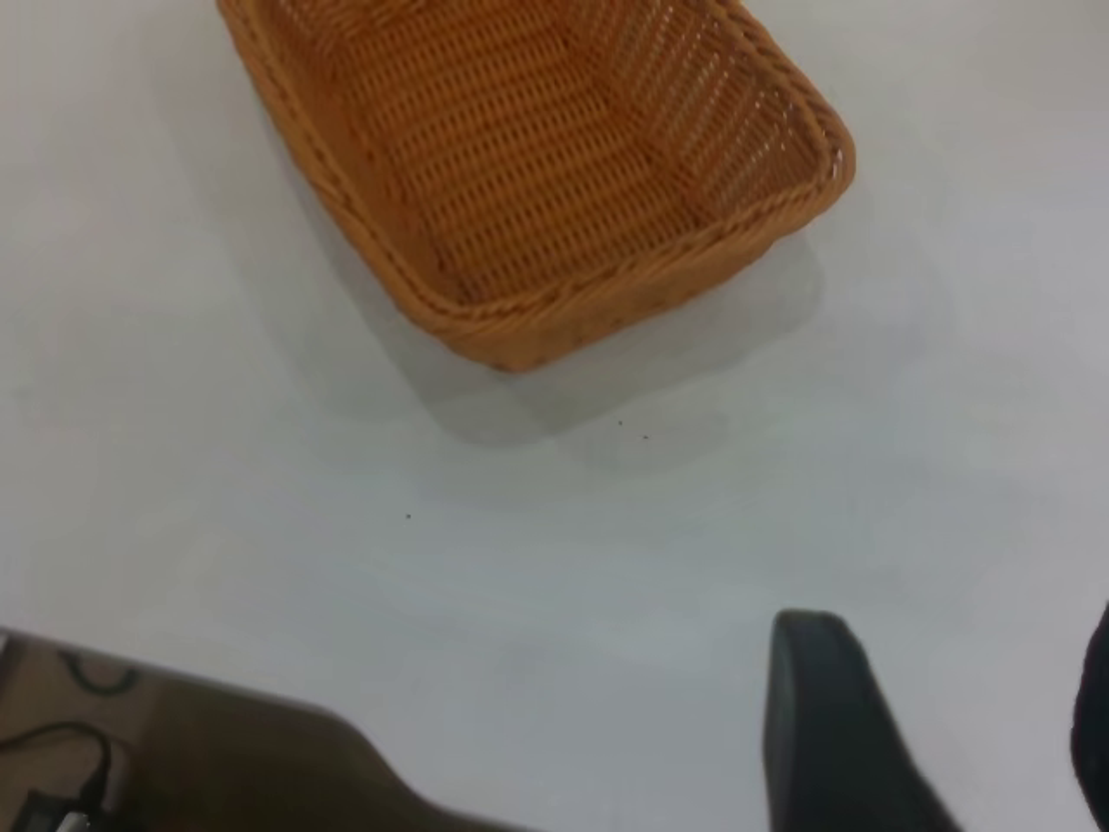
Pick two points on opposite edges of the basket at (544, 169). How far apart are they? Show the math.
True span ≈ 21.2 cm
Edge pixels: (312, 185), (848, 185)
Span in pixels = 848 - 312 = 536 px
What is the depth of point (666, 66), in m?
0.511
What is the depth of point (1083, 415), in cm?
46.8
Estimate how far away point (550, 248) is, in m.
0.503
